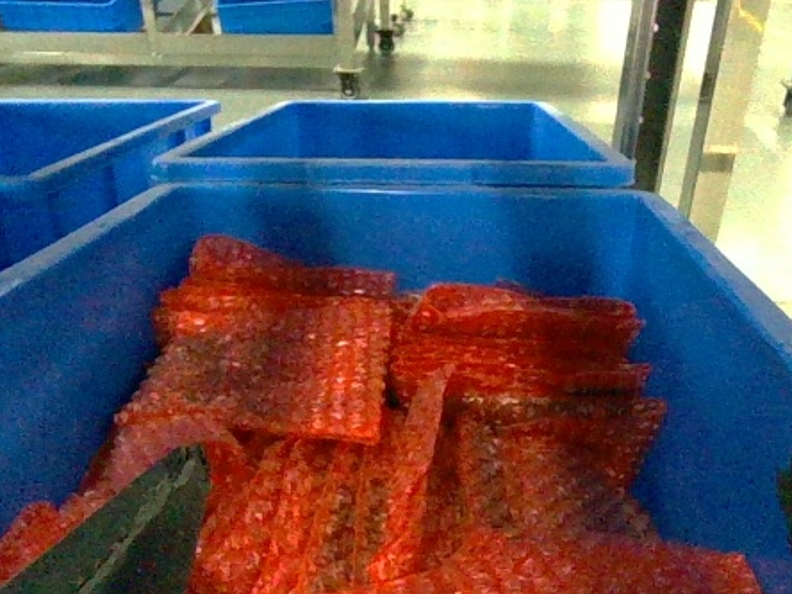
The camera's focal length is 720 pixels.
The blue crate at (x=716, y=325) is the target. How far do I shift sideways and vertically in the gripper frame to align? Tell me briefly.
Move 0.124 m to the right and 0.108 m down.
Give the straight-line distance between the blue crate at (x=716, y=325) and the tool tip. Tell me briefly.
Roughly 0.267 m.
